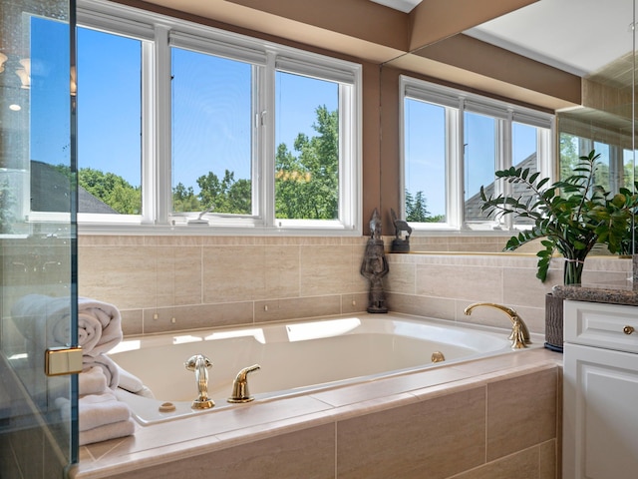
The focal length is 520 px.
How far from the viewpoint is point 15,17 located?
3.39 ft

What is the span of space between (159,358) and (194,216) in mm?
787

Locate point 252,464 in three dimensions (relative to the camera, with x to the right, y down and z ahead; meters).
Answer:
(-0.15, 0.51, 1.19)

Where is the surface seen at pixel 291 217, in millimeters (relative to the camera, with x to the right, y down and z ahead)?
(-163, -133, 3117)

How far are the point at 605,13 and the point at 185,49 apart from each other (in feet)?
6.53

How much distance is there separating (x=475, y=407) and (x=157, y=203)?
1.75 meters

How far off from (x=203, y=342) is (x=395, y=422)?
122cm

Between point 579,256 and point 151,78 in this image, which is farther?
point 151,78

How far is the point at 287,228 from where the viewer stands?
3.03 meters

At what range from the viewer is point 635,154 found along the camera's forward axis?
220 centimetres

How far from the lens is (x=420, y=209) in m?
3.33

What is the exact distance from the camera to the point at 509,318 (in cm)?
258

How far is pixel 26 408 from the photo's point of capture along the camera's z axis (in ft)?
3.50

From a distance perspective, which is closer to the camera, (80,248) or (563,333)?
(563,333)

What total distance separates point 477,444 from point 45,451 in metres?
1.21

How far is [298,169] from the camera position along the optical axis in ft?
10.4

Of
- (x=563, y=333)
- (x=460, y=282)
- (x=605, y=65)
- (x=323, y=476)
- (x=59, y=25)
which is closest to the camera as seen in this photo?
(x=59, y=25)

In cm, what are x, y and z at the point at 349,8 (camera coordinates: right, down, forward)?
(17, -131, 297)

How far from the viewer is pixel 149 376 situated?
2.23 m

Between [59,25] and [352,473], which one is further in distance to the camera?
[352,473]

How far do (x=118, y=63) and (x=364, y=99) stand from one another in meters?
1.51

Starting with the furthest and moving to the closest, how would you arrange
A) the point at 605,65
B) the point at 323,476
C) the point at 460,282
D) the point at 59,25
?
the point at 460,282
the point at 605,65
the point at 323,476
the point at 59,25

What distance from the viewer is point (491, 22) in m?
2.81
